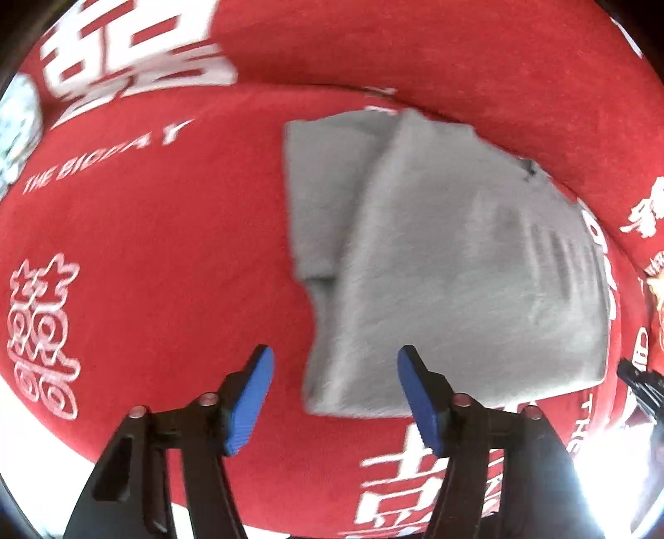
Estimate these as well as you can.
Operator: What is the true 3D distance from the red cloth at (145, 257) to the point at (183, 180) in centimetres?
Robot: 7.2 centimeters
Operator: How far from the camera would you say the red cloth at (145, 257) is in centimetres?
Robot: 16.4 centimeters
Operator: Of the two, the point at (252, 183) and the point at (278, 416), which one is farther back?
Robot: the point at (252, 183)
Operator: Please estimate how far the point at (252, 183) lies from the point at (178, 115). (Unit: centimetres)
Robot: 13.3 centimeters
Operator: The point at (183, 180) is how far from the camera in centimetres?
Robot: 17.9 centimeters
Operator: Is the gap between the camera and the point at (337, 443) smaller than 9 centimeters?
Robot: no
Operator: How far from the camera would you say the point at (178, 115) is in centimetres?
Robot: 18.7 centimeters
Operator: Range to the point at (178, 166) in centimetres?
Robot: 18.0 centimeters
